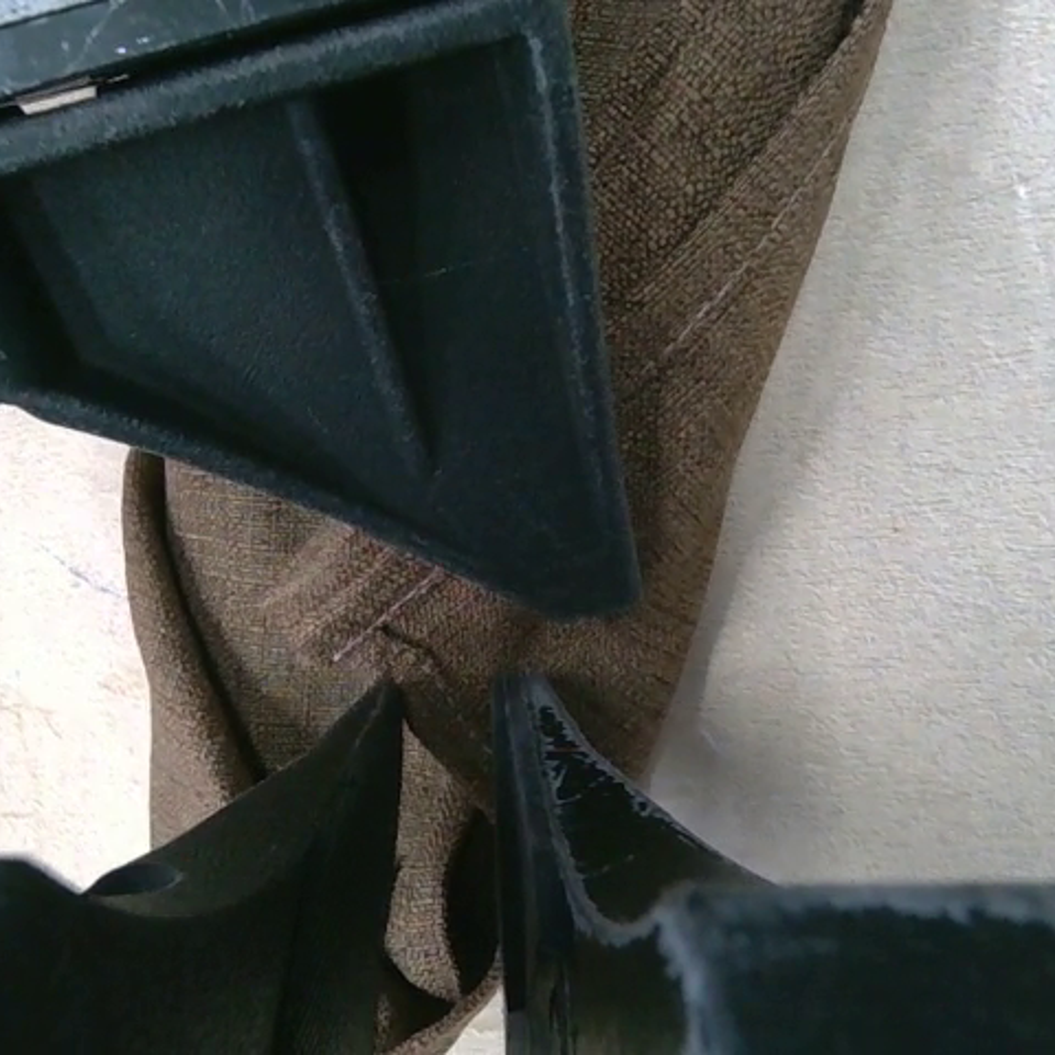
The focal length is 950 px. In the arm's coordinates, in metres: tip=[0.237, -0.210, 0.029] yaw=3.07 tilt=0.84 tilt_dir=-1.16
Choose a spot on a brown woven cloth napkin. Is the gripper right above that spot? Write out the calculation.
Brown woven cloth napkin: pixel (286, 614)
Spot straight below the gripper: (467, 693)
Gap right in the picture ≈ -0.029 m
Gap up in the picture ≈ 0.011 m
Picture right, in the arm's axes = (cos(yaw), sin(yaw)) = (cos(3.07), sin(3.07)) = (-0.997, 0.072)
Picture up, in the arm's axes = (-sin(yaw), cos(yaw)) = (-0.072, -0.997)
Move = gap right * picture right + gap up * picture up = -0.029 * (-0.997, 0.072) + 0.011 * (-0.072, -0.997) = (0.028, -0.013) m
New position = tip + move = (0.237, -0.210) + (0.028, -0.013) = (0.265, -0.223) m
Distance to move = sqrt(0.028^2 + (-0.013)^2) = 0.031 m
Lined up (within 0.02 m)? 0.031 >= 0.02, so no
